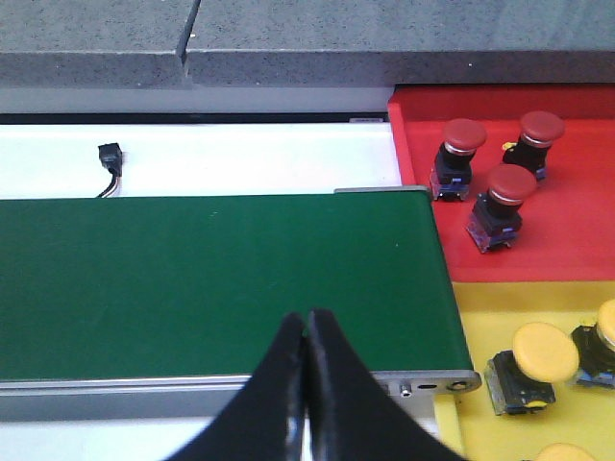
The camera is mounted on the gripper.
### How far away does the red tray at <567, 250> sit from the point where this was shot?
around 42.3 cm

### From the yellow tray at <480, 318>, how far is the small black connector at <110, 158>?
around 38.5 cm

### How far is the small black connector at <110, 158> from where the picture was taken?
around 49.1 cm

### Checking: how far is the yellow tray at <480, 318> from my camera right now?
around 38.3 cm

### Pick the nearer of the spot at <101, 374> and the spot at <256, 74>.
the spot at <101, 374>

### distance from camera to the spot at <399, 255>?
around 34.3 cm

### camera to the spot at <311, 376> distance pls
around 8.8 cm

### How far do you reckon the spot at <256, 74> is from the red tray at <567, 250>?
around 33.9 cm

